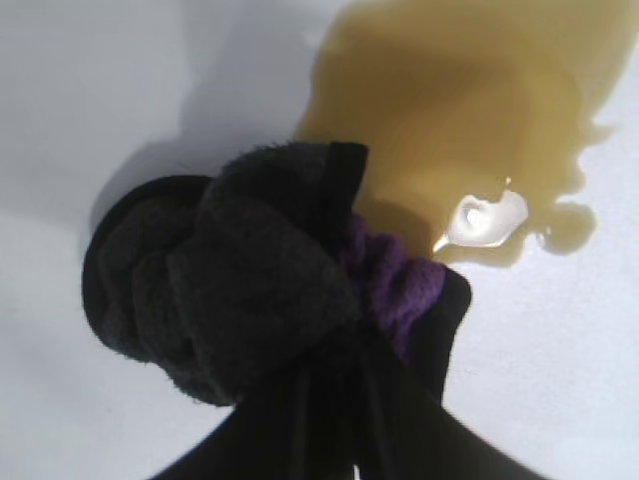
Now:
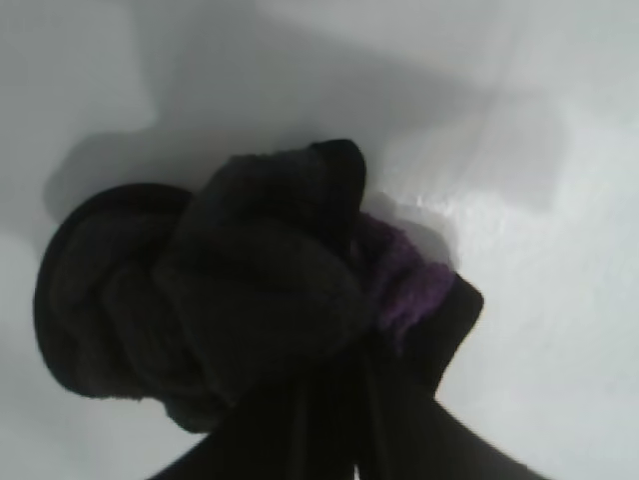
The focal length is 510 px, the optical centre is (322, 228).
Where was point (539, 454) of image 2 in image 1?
out of view
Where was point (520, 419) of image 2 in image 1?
out of view
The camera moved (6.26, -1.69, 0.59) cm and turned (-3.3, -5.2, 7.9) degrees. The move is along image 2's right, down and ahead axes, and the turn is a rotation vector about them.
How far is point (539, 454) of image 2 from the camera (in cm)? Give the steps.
In image 1: out of view, so can't triangulate
Depth: about 17.5 cm
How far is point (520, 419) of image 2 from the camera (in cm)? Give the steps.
In image 1: out of view, so can't triangulate
Depth: about 16.8 cm
